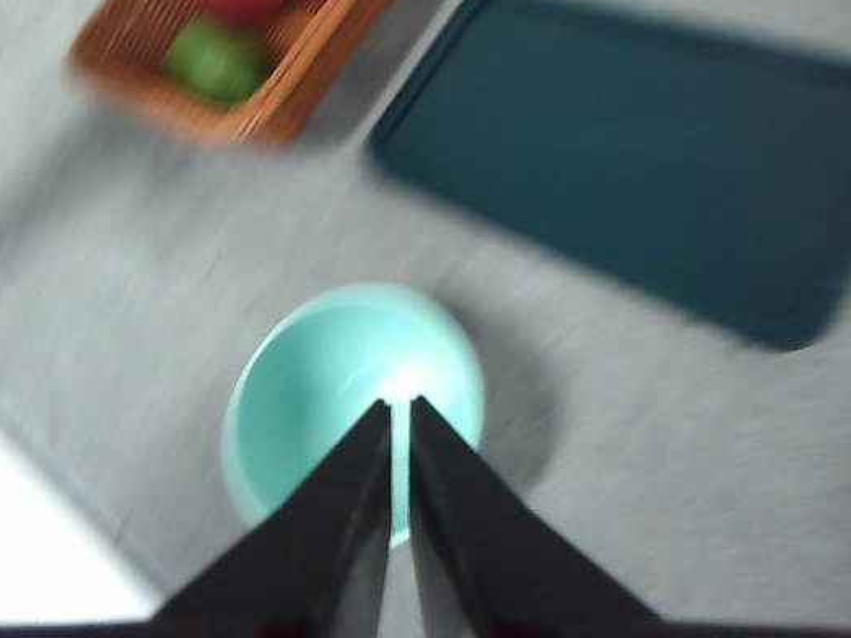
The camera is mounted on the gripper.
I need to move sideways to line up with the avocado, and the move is 116 mm left.
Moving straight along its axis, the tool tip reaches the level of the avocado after 383 mm.
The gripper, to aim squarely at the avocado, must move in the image up.
